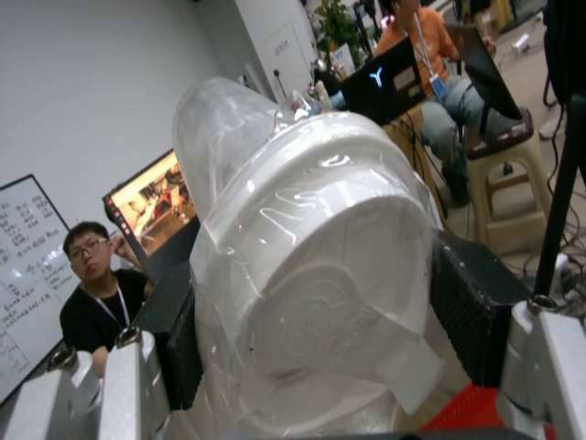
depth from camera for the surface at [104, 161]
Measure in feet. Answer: 9.5 feet
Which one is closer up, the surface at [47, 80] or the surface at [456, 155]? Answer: The surface at [456, 155]
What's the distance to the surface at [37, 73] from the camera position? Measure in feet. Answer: 8.3 feet
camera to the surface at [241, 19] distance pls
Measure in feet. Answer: 16.1 feet
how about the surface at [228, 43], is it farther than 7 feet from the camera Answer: Yes
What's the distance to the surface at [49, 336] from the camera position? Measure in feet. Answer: 6.8 feet
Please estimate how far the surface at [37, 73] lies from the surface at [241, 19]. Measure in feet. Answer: 10.3 feet
